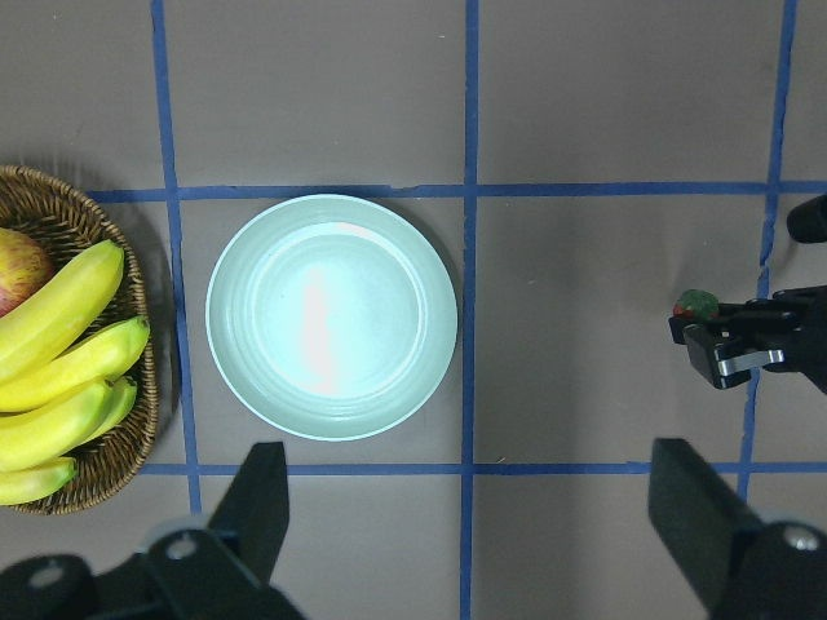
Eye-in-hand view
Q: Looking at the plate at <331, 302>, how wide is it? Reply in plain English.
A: Somewhere near 19.8 cm.
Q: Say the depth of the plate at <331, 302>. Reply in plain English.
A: It's roughly 49.3 cm from the lens.
